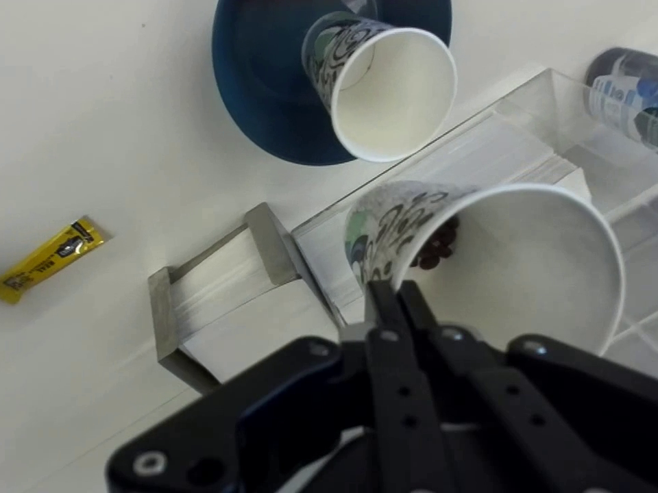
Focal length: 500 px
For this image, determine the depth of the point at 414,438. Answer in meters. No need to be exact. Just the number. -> 0.08
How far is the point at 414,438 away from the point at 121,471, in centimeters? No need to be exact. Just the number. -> 5
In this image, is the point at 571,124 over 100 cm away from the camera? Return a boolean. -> false
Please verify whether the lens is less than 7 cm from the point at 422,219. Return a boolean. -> false
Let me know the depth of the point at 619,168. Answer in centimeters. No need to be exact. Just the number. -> 54
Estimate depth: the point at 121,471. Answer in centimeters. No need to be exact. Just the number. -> 8
